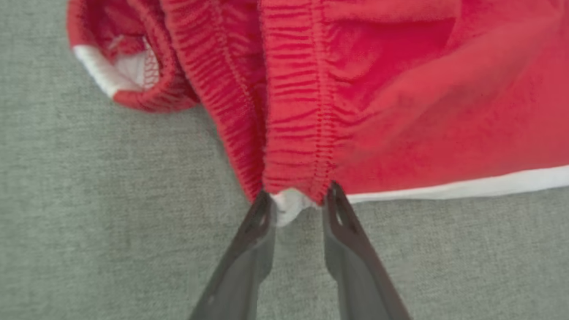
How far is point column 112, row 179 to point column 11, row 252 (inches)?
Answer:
1.4
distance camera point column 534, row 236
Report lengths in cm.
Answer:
12.4
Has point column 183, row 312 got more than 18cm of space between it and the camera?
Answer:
no
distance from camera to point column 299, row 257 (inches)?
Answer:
4.1
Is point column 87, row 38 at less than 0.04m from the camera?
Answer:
no
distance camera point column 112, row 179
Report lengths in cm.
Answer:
10.0
